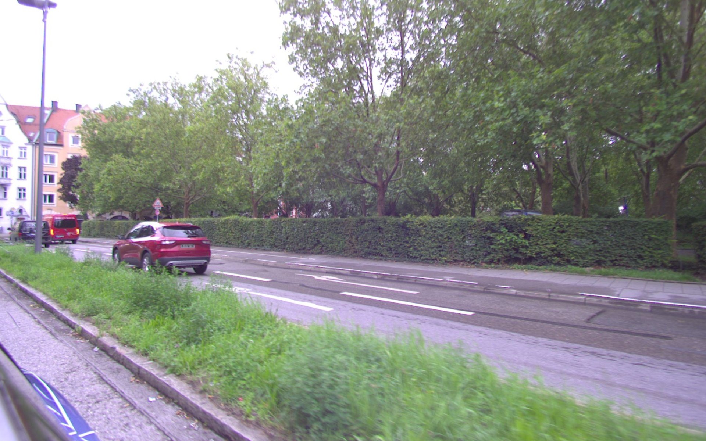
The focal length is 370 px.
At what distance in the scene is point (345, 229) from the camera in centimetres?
1712

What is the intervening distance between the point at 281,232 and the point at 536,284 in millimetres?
13778

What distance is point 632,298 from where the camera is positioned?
7796 mm

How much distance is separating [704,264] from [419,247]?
8.81 m

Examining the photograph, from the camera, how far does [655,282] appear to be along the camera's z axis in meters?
9.71

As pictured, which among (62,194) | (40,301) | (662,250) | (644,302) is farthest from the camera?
(62,194)

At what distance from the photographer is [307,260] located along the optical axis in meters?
16.4

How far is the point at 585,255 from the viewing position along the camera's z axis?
38.7 feet

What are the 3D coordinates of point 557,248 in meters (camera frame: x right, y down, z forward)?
(6.92, 0.94, 12.10)

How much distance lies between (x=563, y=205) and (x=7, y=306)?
42.1 meters

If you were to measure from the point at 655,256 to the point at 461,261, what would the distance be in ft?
19.2

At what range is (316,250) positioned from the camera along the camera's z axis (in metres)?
18.4

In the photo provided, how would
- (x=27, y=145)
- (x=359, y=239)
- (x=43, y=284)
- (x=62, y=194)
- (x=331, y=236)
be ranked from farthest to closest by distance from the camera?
1. (x=27, y=145)
2. (x=62, y=194)
3. (x=331, y=236)
4. (x=359, y=239)
5. (x=43, y=284)

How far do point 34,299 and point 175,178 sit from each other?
31031 millimetres

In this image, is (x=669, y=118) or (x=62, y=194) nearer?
(x=669, y=118)

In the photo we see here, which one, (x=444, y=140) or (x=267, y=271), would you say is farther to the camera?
(x=444, y=140)

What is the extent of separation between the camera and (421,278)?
11.2 metres

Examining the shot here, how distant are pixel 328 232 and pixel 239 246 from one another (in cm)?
803

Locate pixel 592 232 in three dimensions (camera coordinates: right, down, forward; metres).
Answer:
(7.84, 0.40, 11.76)

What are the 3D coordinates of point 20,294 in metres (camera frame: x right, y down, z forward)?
(-7.12, 1.60, 7.99)

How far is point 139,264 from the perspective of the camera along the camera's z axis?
11177 millimetres

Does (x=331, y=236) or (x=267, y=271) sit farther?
(x=331, y=236)

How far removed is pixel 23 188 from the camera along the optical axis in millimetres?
64882
